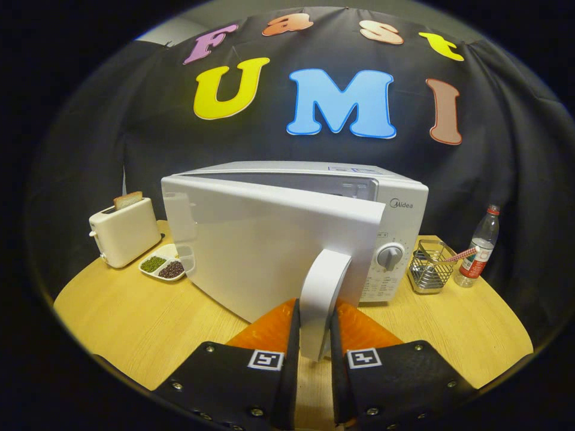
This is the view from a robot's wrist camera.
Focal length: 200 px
How far back from pixel (294, 178) is pixel (248, 135) along the optical axis (inches)? Number only. 14.5
Estimate depth: pixel (327, 316). Answer in inches. Number only. 4.2
How far would I have to move to get from pixel (413, 262) to pixel (422, 267) in a straight line (inches)? Number only. 1.5
From this vantage point, how far off is pixel (388, 347) (inches)? Number only. 2.3
Which is closer to the camera if you compare pixel (413, 262) and pixel (466, 185)? pixel (413, 262)
Determine the distance from pixel (327, 316) to pixel (294, 178). Answer in inches. Number only. 7.0
In this image, is pixel (422, 267) over 20 inches away from the camera? Return a boolean. False
